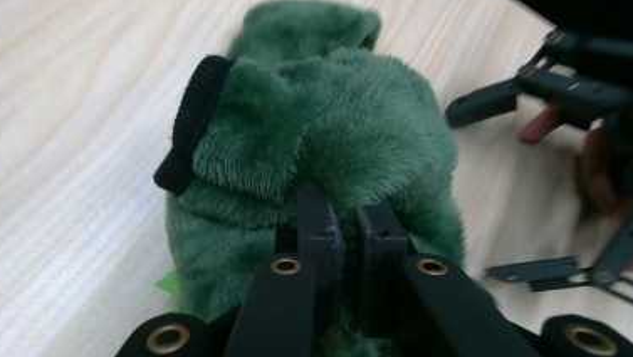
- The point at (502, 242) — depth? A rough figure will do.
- 0.21 m
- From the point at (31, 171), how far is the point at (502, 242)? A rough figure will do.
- 0.25 m
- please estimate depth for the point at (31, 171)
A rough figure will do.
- 0.16 m
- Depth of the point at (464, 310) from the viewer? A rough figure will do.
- 0.06 m
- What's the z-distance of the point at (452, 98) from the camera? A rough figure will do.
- 0.25 m
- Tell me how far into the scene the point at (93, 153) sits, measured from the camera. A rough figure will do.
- 0.17 m
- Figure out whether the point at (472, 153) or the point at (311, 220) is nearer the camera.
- the point at (311, 220)
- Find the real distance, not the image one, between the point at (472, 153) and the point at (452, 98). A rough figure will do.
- 0.04 m
